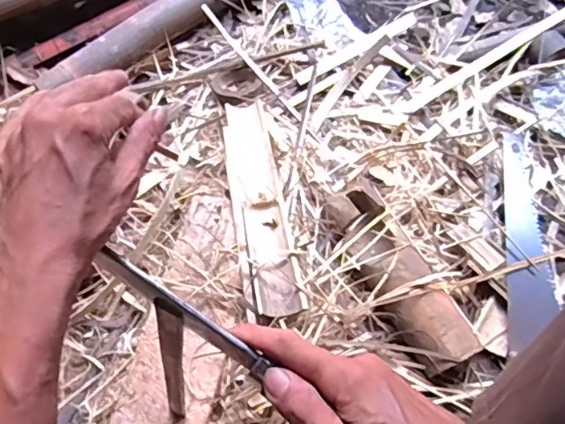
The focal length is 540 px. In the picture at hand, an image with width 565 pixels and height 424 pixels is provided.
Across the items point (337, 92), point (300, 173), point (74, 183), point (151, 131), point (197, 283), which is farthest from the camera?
point (337, 92)

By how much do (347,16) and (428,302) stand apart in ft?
2.023

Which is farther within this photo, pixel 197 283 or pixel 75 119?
pixel 197 283

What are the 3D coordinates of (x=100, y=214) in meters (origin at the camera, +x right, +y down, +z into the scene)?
(-0.100, 0.002, 0.296)

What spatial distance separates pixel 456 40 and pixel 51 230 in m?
0.946

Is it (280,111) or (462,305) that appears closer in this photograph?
(462,305)

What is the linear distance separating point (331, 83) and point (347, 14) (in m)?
0.196

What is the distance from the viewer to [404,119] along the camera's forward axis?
3.016ft

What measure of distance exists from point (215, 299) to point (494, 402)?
0.371 m

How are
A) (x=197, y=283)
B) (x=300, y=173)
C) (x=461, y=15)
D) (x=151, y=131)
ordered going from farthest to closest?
(x=461, y=15) → (x=300, y=173) → (x=197, y=283) → (x=151, y=131)

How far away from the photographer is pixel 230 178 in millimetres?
831

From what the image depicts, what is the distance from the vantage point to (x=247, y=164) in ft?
2.751

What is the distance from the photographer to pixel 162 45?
1014 mm

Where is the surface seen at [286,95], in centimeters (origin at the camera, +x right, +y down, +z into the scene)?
(0.6, -20.7, 95.2)

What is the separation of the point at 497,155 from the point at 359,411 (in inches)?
27.00

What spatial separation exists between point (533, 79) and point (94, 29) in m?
0.832

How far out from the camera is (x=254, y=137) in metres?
0.867

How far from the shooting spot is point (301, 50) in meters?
0.996

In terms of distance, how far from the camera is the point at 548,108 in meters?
0.960

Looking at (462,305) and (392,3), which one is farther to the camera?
(392,3)

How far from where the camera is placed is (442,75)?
3.108ft

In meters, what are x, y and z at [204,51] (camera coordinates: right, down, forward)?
(-0.151, -0.310, 1.038)

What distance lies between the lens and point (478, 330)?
30.17 inches
